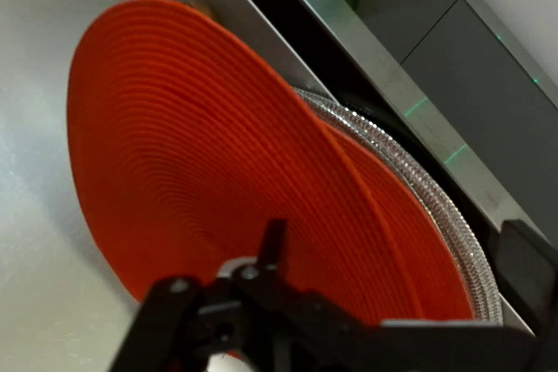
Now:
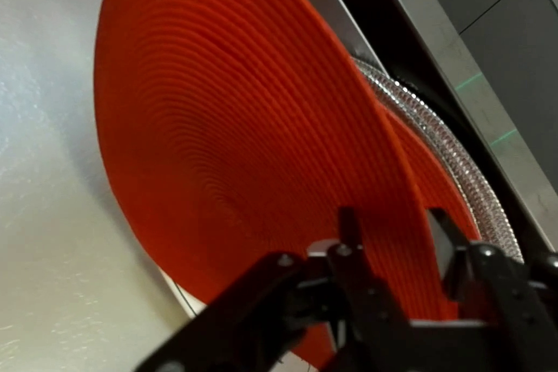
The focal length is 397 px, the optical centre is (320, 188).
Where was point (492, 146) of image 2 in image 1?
[438, 153]
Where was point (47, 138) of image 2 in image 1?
[27, 203]
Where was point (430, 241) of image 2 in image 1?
[387, 242]
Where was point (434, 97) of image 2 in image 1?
[383, 117]
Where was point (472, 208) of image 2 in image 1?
[430, 211]
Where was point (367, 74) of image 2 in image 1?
[319, 104]
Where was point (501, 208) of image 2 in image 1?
[455, 207]
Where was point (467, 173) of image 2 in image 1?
[420, 179]
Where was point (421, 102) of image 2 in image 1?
[369, 123]
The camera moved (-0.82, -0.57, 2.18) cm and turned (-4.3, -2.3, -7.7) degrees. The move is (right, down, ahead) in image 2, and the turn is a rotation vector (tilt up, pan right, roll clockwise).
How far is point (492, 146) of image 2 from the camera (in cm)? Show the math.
In image 1: (438, 153)
Lens distortion: small
Without the rotation = (438, 153) rotated by (4.3, 2.3, 7.7) degrees = (462, 140)
Shift in x = 462 - 492 = -30 px
Pixels from centre = 462 - 320 = 142 px
Depth = (focal length * move right - pixels from centre * move ahead) / shift = (397 * (-0.82) - 142 * 2.18) / (-30) = (-325.54 - 309.56) / (-30) = -635.1 / (-30) = 21.2 cm
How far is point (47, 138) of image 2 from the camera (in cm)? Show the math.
In image 1: (27, 203)
Lens distortion: small
Without the rotation = (27, 203) rotated by (4.3, 2.3, 7.7) degrees = (52, 136)
Shift in x = 52 - 47 = 5 px, too small to triangulate
Depth: about 52.2 cm
